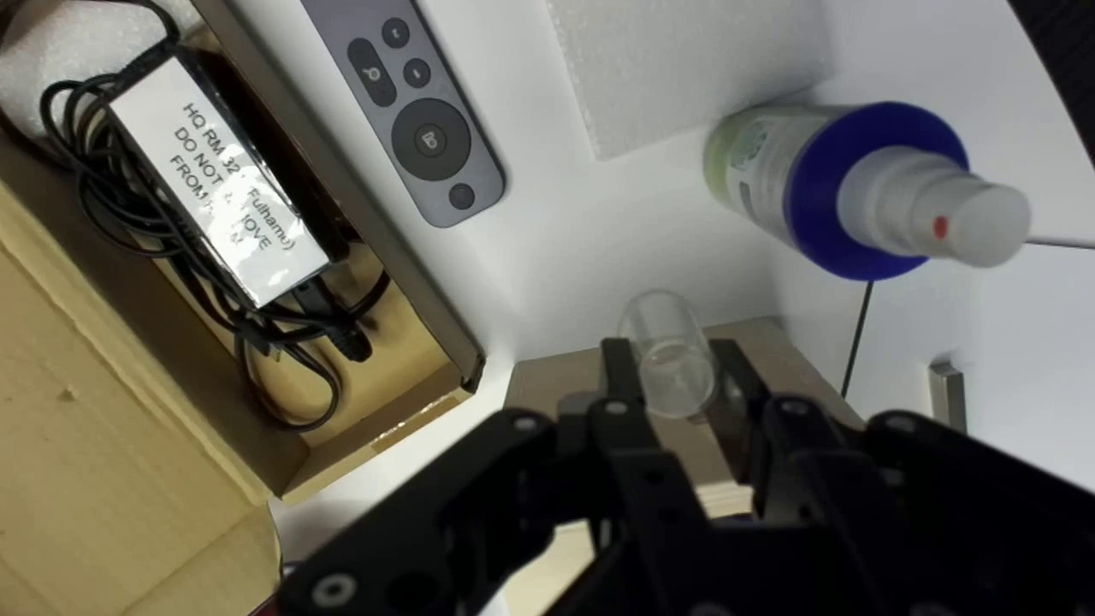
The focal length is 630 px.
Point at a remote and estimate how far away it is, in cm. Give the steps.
Position in the image: (374, 32)
Opposite edges: (368, 118), (450, 72)
Span in the image = sqrt((450 - 368)^2 + (118 - 72)^2) = 94 px
Real span ≈ 4.6 cm
Depth = focal length * real span / span in the image = 630 * 4.6 / 94 = 30.8 cm
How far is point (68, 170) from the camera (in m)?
0.313
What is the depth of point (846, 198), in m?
0.172
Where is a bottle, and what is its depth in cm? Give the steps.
Position in the image: (849, 178)
Opposite edges: (864, 106), (870, 279)
Span in the image = sqrt((870 - 864)^2 + (279 - 106)^2) = 173 px
Real span ≈ 4.8 cm
Depth = focal length * real span / span in the image = 630 * 4.8 / 173 = 17.5 cm
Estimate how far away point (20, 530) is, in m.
0.285
